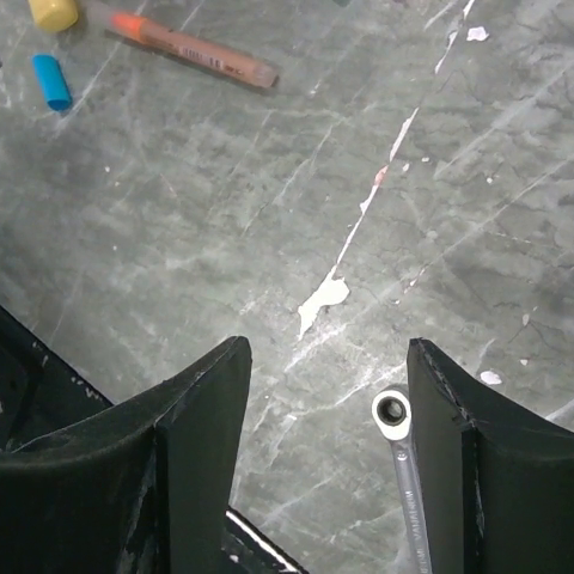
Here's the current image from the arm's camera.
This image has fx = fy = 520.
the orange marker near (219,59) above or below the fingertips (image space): above
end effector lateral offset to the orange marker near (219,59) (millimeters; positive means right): -58
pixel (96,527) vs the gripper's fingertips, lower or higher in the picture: lower
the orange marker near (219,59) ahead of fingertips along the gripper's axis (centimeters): 16.0
